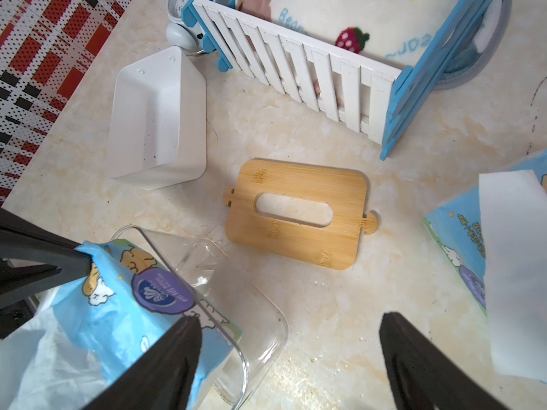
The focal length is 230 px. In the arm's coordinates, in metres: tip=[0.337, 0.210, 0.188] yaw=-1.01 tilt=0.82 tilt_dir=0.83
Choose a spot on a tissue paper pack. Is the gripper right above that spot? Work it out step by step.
Tissue paper pack: pixel (452, 224)
Spot straight below the gripper: (331, 301)
Offset right in the picture ≈ 0.110 m
Offset up in the picture ≈ 0.063 m
Picture right, in the arm's axes = (cos(yaw), sin(yaw)) = (cos(-1.01), sin(-1.01)) = (0.532, -0.847)
Picture up, in the arm's axes = (-sin(yaw), cos(yaw)) = (0.847, 0.532)
Move = offset right · picture right + offset up · picture up = 0.110 · (0.532, -0.847) + 0.063 · (0.847, 0.532) = (0.112, -0.060) m
Target = tip + move = (0.337, 0.210) + (0.112, -0.060) = (0.449, 0.150) m
Length of the move = √(0.112² + (-0.060)²) = 0.127 m
Lined up (within 0.02 m)? 0.127 ≥ 0.02, so no
